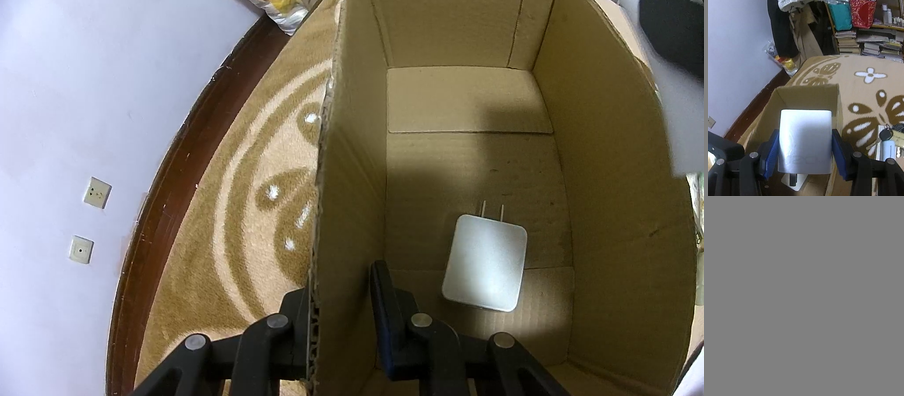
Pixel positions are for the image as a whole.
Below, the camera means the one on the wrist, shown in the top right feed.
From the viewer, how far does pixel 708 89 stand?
73.5 centimetres

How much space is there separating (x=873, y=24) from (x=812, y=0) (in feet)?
1.715

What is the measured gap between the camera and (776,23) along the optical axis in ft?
2.771

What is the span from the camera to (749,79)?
3.414 ft

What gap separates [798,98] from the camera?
271 mm

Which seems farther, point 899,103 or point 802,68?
point 802,68

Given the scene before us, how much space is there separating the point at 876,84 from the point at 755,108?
1.115 meters

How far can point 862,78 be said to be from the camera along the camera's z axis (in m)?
0.352

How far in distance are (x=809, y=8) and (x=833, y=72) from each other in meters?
0.814

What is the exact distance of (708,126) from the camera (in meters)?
0.768

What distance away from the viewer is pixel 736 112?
0.995 meters

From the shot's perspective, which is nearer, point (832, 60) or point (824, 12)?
point (832, 60)

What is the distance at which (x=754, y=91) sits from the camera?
111.7cm

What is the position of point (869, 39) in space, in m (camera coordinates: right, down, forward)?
(0.553, -0.516, 0.847)

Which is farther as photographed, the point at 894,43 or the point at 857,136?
the point at 894,43

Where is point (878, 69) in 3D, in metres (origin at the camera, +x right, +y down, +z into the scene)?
(0.261, -0.104, 0.363)

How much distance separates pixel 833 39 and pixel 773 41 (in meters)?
0.584
